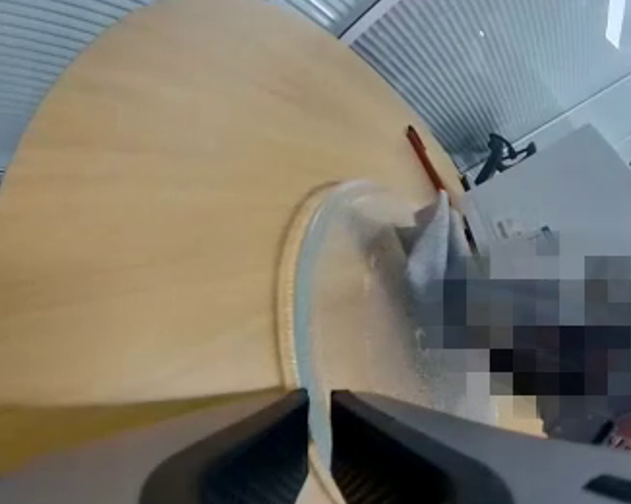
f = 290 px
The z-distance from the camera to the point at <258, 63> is 0.21 m.
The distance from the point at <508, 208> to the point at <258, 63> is 0.38 m.
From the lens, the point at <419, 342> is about 0.19 m away.
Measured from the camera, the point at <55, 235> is 0.07 m away.
